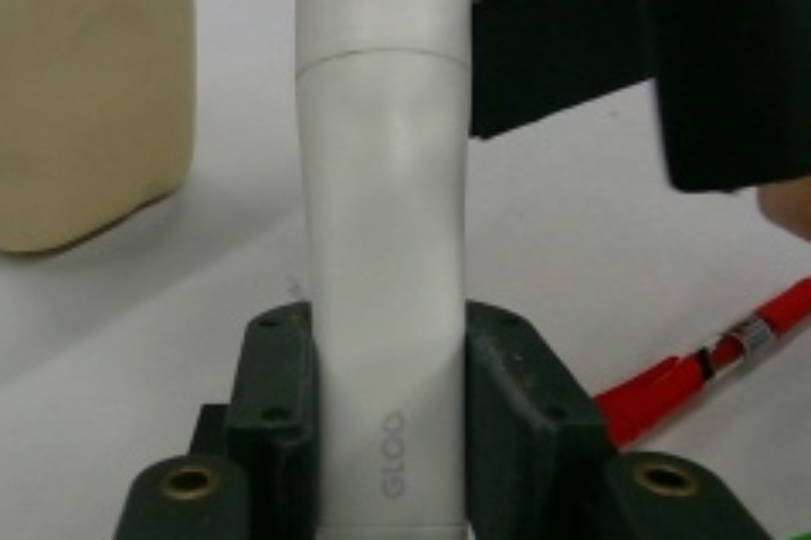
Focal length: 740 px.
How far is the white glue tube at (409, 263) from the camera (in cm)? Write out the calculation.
Physical span ≈ 1.7 cm
Edges: (310, 263), (463, 263)
Span in pixels = 463 − 310 = 153 px
Depth = focal length × physical span / span in pixels = 740 × 1.7 / 153 = 8.2 cm
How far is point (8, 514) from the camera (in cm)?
17.8
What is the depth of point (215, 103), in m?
0.321
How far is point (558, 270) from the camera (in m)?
0.265
